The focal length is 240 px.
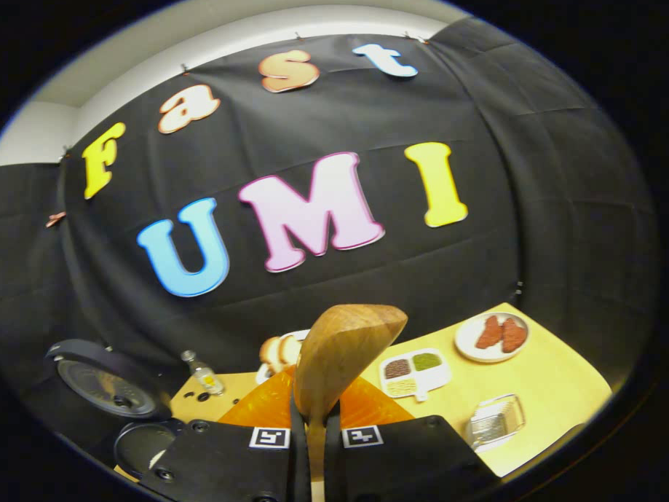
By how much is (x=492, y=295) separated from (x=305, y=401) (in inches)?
36.25

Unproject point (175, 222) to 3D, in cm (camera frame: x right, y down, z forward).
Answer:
(-50.2, -11.0, 61.1)

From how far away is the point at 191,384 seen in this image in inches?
22.59

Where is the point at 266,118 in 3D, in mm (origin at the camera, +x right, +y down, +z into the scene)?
(-200, -479, 602)

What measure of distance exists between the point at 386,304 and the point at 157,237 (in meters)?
0.787

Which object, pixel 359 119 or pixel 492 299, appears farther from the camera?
pixel 492 299

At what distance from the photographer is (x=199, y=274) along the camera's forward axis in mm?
633

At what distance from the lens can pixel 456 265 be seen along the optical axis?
0.708m

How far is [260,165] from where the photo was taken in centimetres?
61.9

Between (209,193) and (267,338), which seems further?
(267,338)

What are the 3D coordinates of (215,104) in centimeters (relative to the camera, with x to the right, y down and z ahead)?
(-39.1, -59.0, 57.5)

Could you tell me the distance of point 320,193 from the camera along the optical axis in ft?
2.109

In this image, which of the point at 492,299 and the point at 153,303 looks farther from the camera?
the point at 492,299

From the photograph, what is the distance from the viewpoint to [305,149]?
62.7cm

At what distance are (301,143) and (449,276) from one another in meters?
0.667

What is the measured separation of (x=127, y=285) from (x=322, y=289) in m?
0.715

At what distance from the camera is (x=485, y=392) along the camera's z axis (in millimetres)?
311

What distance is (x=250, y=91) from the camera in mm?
580

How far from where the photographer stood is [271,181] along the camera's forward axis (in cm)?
62.2

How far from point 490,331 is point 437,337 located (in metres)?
0.161
